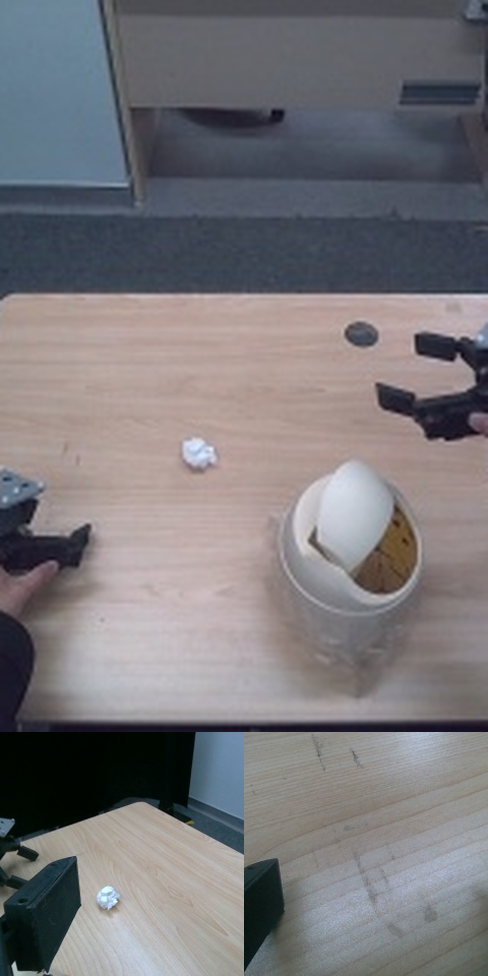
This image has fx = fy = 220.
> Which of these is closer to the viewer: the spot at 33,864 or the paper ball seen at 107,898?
the paper ball seen at 107,898
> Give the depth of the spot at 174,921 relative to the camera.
13.7 in
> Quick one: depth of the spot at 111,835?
22.8 in
